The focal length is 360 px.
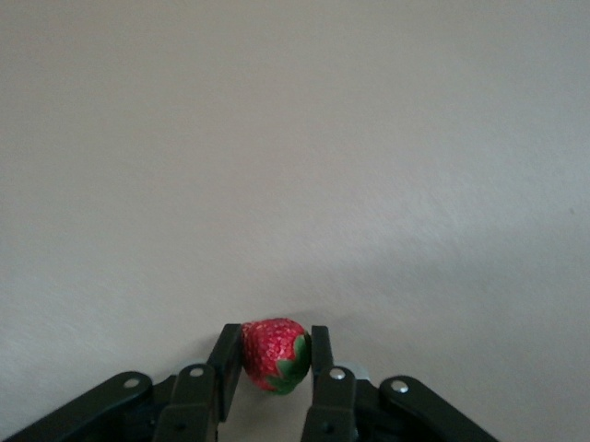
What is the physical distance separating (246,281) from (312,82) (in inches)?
5.05

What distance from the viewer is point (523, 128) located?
0.235m

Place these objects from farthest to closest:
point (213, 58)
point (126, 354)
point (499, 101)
1. point (499, 101)
2. point (213, 58)
3. point (126, 354)

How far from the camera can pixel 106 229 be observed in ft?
0.594

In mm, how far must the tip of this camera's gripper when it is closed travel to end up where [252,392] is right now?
23

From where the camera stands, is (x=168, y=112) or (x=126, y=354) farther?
(x=168, y=112)

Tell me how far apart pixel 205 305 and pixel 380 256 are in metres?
0.097

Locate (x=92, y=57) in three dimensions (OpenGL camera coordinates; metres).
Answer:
(-0.118, 0.097, -0.204)

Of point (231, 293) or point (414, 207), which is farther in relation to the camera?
point (414, 207)

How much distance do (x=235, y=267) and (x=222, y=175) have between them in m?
0.052

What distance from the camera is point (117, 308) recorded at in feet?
0.566

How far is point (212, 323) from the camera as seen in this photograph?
0.177 metres

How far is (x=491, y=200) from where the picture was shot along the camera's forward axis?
0.218 m

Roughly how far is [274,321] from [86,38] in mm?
196

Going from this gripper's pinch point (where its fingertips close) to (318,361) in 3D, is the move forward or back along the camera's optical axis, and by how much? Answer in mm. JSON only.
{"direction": "back", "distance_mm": 34}

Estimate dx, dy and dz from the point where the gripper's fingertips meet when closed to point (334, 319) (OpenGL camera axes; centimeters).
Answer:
(2.9, 1.3, -2.2)

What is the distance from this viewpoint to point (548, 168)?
0.753 ft

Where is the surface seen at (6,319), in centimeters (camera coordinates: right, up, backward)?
(-13.5, -4.4, -16.5)

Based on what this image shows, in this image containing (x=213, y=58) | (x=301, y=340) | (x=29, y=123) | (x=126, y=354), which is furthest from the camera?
(x=213, y=58)

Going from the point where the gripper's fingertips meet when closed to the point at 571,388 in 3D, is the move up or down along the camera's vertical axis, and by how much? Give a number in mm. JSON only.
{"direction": "down", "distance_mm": 27}

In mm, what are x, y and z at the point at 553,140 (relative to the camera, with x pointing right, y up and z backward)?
(171, 57, -236)

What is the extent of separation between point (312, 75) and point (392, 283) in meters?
0.135

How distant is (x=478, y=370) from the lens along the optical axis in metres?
0.189

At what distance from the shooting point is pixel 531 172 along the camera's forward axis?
22.7 cm

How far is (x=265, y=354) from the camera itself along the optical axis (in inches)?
5.58
